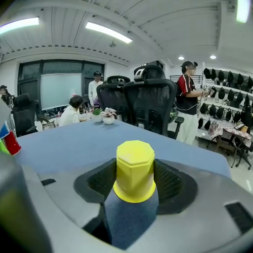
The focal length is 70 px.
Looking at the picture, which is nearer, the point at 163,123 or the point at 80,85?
the point at 163,123

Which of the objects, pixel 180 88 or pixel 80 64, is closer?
pixel 180 88

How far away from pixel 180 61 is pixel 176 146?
7.749m

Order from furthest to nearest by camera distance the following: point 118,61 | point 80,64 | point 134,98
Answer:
point 118,61 > point 80,64 > point 134,98

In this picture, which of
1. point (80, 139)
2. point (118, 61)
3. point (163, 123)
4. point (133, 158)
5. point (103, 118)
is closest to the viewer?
point (133, 158)

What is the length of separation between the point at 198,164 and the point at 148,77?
0.623 m

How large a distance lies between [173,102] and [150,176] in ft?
1.791

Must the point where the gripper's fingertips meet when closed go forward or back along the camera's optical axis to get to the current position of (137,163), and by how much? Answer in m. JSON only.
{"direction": "back", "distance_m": 0.028}

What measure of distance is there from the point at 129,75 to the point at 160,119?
155.38 inches

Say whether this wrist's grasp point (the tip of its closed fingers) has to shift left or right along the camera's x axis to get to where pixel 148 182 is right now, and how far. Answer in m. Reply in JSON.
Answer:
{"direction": "right", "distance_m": 0.022}

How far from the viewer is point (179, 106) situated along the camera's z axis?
1004 millimetres

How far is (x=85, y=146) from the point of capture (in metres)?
0.234

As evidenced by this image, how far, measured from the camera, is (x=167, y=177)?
0.204ft

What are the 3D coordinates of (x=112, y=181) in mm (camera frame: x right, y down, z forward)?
(-20, 71, 85)

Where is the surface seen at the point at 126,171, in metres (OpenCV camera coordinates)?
(-0.001, 0.055, 0.084)

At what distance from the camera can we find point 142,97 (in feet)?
2.090

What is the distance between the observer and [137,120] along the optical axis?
27.97 inches

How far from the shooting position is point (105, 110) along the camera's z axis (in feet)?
1.409

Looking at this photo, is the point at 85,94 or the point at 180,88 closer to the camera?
the point at 180,88

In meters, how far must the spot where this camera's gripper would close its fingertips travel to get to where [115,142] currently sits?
0.157

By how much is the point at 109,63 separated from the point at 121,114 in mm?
3239

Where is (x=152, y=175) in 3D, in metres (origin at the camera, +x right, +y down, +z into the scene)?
(0.036, 0.071, 0.091)

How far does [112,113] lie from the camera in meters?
0.427

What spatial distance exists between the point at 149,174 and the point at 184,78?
1.328m

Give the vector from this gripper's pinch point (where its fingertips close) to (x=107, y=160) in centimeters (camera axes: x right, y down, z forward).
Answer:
(-5.5, 3.6, 7.0)

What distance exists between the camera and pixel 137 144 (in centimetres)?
10.0

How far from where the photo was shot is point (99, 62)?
265.6 cm
